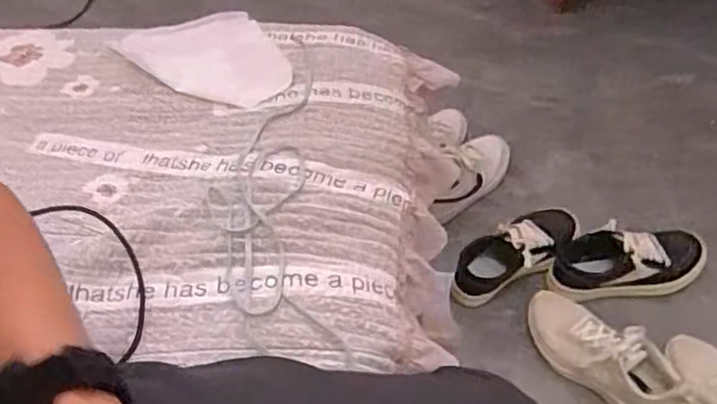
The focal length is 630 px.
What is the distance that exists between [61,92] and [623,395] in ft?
2.78

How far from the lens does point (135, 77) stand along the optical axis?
744mm

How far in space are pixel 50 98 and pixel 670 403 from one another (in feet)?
2.92

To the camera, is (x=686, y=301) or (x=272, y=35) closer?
(x=272, y=35)

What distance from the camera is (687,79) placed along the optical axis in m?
1.47

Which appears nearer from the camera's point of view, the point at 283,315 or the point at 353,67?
the point at 283,315

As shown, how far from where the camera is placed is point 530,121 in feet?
4.79

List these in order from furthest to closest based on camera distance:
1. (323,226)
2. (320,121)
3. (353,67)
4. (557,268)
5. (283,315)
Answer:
(557,268)
(353,67)
(320,121)
(323,226)
(283,315)

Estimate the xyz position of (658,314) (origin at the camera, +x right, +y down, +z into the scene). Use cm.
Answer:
(48.6, 18.3, 109.9)

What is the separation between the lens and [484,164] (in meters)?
1.22

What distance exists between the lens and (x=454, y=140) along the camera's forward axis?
4.222 ft

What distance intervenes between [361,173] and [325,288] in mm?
147

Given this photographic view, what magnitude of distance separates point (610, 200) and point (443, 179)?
0.64 metres

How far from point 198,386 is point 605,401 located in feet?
2.32

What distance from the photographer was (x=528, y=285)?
1085 mm

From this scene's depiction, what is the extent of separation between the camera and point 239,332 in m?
0.54

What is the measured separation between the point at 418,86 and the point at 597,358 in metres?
0.47

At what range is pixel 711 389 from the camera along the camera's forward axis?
3.039 ft

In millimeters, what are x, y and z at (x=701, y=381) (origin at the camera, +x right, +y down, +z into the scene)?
(471, 250, 942)

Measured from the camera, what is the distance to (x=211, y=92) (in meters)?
0.72

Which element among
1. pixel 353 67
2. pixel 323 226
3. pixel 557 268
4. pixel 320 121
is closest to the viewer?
pixel 323 226

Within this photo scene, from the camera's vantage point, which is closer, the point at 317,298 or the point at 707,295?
the point at 317,298

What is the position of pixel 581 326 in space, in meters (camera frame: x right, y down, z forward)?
(0.327, 0.184, 0.983)
